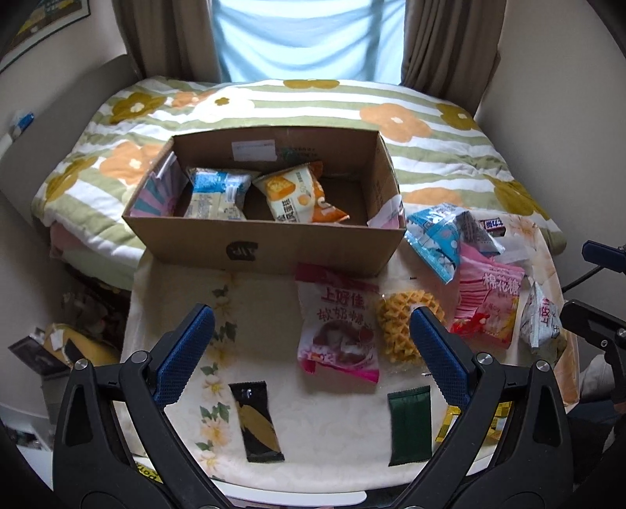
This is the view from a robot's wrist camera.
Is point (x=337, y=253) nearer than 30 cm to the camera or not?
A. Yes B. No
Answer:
A. Yes
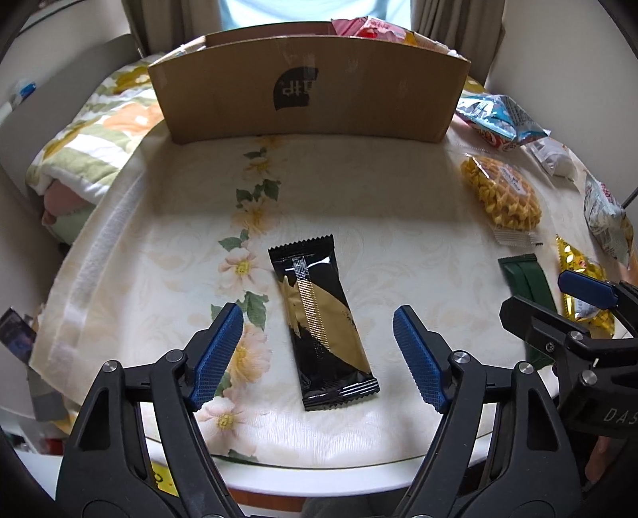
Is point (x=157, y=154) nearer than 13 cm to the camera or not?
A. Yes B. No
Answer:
B. No
